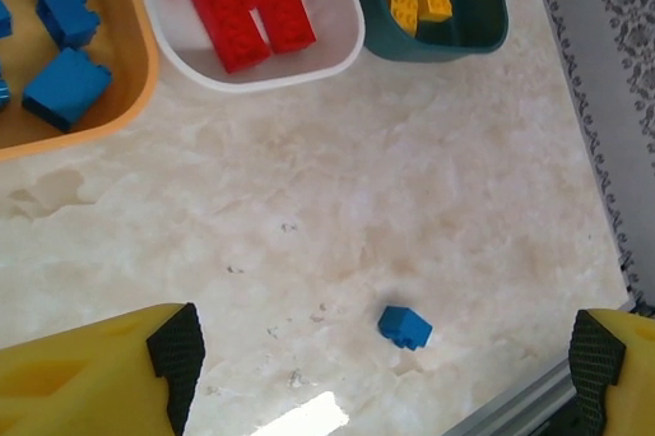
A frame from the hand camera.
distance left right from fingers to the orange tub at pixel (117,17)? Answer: 17.4 centimetres to the left
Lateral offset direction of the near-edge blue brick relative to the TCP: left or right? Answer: right
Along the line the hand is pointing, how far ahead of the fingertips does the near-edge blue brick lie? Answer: 23.3 centimetres
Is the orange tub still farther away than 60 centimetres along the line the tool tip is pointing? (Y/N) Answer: N
